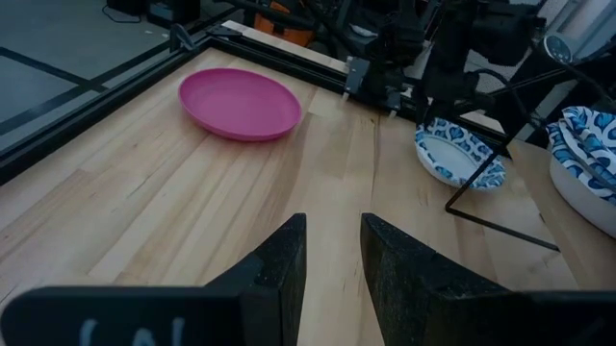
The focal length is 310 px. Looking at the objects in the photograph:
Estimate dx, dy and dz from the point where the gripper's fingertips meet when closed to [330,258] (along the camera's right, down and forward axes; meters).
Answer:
(0.014, 0.076, 0.254)

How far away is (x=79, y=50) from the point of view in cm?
202.4

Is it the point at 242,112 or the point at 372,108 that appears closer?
the point at 242,112

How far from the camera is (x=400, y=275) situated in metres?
0.072

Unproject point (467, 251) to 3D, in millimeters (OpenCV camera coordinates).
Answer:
(221, 106, 435)

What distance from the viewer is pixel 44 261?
0.274 meters

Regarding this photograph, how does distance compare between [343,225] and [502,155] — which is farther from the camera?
[502,155]

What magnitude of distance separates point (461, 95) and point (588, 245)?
28.7cm

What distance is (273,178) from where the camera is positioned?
17.03 inches

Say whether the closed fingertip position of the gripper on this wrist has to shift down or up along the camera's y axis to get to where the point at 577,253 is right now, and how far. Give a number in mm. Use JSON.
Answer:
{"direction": "down", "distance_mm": 44}

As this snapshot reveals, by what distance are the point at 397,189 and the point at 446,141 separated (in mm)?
200

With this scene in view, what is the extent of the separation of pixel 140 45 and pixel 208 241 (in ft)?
8.120

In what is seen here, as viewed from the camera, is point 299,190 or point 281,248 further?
point 299,190

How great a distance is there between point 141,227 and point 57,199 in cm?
9.0

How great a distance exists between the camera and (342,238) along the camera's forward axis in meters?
0.390

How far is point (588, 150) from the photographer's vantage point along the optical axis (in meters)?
0.272

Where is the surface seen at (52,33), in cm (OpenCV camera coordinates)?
(-174.3, -97.0, 208.9)

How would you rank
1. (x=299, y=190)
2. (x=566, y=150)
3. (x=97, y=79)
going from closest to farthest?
(x=566, y=150), (x=299, y=190), (x=97, y=79)

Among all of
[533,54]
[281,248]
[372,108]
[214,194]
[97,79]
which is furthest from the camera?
[97,79]

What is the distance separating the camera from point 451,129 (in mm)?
611

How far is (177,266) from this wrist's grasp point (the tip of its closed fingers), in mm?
251

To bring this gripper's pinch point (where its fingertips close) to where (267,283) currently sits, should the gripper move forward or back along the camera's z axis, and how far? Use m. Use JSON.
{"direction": "back", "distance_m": 0.048}

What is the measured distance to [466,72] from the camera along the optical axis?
485 mm

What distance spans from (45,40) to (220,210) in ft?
8.115

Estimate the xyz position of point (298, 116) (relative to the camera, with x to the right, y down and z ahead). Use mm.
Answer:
(-19, -99, 521)

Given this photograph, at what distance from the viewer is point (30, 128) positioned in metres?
1.448

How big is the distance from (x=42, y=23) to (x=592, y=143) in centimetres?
299.0
